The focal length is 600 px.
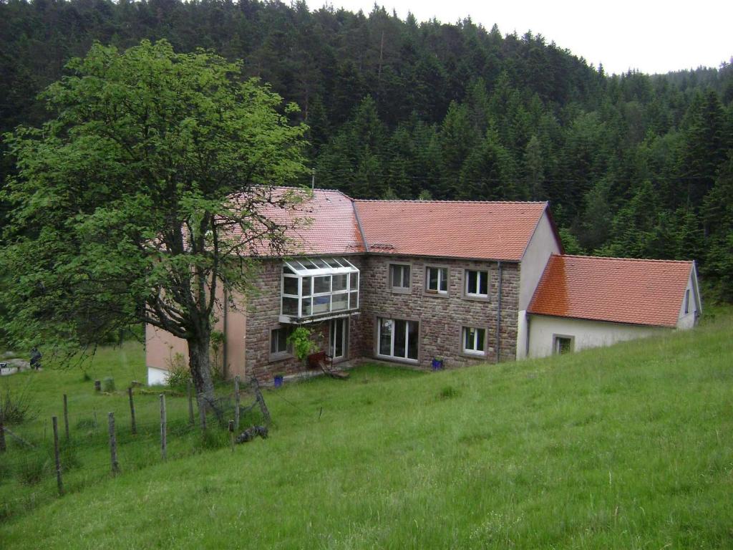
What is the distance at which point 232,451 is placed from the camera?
1192 centimetres

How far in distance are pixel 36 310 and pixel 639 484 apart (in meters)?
13.1

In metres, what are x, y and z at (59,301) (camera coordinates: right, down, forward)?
(-7.25, 0.62, 14.10)

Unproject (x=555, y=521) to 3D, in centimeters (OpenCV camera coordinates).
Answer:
(174, 228, 552)

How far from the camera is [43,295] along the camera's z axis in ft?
46.6

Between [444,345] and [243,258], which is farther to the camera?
[444,345]

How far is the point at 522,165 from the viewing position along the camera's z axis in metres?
63.1

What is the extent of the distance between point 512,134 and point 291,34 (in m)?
30.4

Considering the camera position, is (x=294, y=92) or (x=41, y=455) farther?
(x=294, y=92)

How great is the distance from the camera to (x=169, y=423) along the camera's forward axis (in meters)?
16.5

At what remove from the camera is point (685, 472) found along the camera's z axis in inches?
243

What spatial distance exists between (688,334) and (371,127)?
5024cm

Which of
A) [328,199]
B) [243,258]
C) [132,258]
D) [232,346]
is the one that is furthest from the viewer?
[328,199]

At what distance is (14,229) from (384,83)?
6755 centimetres

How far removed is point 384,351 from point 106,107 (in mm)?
16573

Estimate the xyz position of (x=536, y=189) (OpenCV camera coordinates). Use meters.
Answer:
(16.92, -8.51, 59.53)

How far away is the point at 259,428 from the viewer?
44.1 feet

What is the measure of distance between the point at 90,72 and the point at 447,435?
39.8 ft

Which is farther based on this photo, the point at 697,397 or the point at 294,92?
the point at 294,92

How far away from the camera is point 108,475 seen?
1166 cm

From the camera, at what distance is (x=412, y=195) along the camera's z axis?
186 ft

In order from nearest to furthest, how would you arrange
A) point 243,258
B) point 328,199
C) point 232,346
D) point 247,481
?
1. point 247,481
2. point 243,258
3. point 232,346
4. point 328,199

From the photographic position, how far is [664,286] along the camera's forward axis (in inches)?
910
